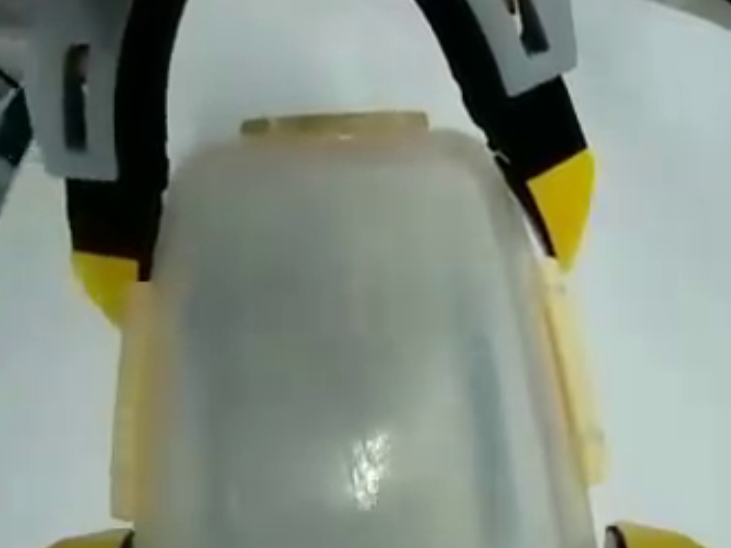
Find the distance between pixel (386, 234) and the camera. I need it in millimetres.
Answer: 182 mm
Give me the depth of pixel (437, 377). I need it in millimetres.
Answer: 159 mm
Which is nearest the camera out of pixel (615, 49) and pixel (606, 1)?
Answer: pixel (615, 49)
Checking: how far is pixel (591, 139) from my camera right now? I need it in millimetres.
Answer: 260 mm
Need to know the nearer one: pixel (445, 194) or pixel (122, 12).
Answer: pixel (122, 12)
